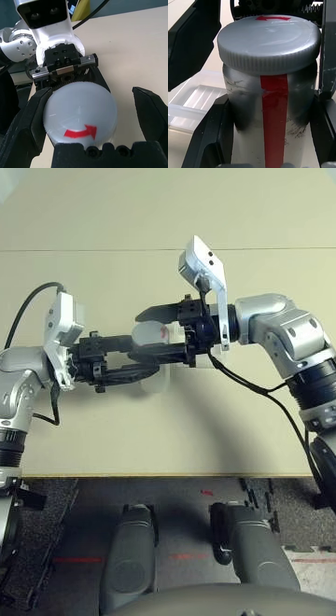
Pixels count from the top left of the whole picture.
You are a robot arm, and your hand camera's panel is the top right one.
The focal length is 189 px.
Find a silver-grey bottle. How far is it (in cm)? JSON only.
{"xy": [269, 93], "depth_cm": 8.6}
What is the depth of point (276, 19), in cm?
10.6
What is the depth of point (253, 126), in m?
0.102
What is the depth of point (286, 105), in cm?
9.1
